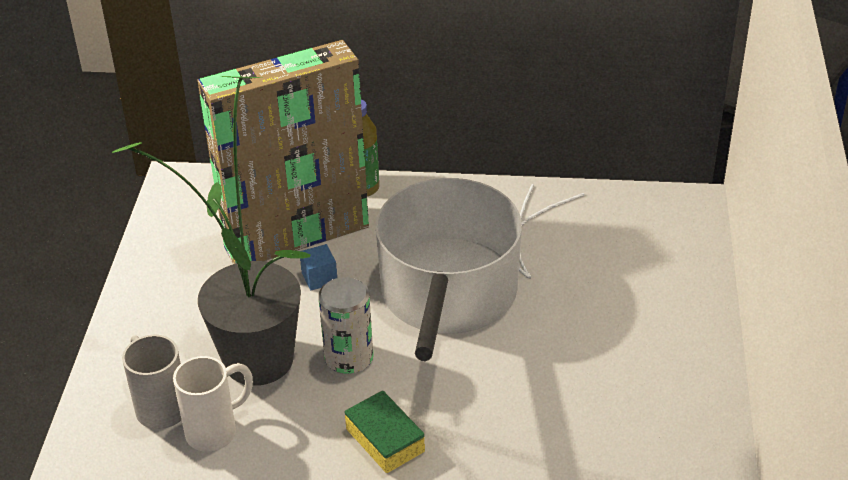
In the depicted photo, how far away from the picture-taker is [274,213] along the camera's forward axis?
1.953 meters

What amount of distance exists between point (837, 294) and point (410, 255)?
815 millimetres

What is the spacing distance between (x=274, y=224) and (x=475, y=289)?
0.324 meters

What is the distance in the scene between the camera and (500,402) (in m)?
1.788

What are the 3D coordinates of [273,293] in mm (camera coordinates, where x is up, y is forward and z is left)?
(-69, 1776, 194)

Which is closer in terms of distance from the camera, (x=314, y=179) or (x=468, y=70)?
(x=314, y=179)

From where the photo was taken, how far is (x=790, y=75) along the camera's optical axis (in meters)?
1.590

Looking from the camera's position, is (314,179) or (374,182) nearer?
(314,179)

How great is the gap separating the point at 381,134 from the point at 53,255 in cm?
119.5

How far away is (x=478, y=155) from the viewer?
2.438 m

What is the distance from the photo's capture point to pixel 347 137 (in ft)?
6.320

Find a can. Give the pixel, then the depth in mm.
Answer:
(346, 325), 1765 mm

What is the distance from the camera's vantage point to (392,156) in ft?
8.062

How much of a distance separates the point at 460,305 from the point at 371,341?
13.0 cm

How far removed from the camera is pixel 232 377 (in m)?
1.825

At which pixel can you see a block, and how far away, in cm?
[318, 267], 192.9 cm

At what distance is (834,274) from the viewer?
130.9cm

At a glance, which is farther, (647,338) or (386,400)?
(647,338)

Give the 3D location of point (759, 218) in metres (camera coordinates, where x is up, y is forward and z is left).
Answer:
(0.028, 1.768, -0.431)
